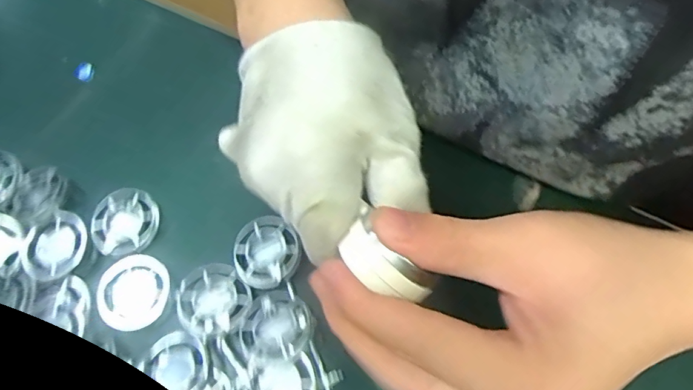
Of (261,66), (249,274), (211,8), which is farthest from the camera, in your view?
(211,8)

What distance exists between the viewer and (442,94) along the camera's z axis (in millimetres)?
280

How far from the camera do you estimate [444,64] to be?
10.54 inches

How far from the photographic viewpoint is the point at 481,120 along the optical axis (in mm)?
274

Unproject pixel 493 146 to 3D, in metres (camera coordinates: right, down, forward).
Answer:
(0.085, -0.028, 0.280)

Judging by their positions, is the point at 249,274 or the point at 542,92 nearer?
the point at 542,92

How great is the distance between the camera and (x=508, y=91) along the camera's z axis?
250mm

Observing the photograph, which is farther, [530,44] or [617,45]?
[530,44]

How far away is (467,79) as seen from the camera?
0.264m

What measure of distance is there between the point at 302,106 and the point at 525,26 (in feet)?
0.360

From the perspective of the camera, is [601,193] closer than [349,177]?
No

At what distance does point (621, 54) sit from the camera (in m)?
0.196

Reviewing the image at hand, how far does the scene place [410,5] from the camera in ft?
0.784

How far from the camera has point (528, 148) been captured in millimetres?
268

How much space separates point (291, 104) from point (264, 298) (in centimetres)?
12.1

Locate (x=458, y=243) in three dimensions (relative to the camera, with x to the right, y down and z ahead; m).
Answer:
(0.040, 0.017, 0.170)

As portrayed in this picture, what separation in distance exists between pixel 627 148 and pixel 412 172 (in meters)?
0.120

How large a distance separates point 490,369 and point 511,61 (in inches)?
5.89

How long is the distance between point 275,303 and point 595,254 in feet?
0.546

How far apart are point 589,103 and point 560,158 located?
0.053 metres

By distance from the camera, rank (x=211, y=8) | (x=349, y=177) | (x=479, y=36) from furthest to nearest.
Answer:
(x=211, y=8)
(x=479, y=36)
(x=349, y=177)

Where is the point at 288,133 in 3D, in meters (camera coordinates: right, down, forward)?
(-0.023, -0.025, 0.194)

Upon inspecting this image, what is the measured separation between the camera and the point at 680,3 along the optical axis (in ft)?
0.552
